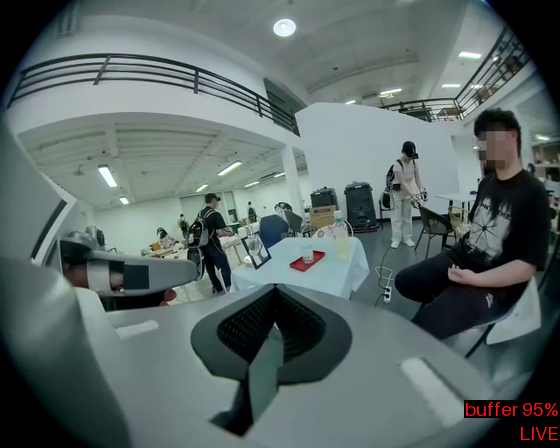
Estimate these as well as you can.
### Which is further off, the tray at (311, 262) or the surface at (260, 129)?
It would be the surface at (260, 129).

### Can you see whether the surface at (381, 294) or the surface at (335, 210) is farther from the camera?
The surface at (335, 210), I'd say.

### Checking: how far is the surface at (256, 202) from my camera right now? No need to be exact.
About 635 cm.

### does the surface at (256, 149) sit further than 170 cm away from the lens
yes

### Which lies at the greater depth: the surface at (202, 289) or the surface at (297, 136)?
The surface at (297, 136) is further.

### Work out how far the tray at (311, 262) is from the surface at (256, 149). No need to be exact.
My estimate is 370 cm.

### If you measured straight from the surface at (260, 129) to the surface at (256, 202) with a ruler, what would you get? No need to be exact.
roughly 423 cm

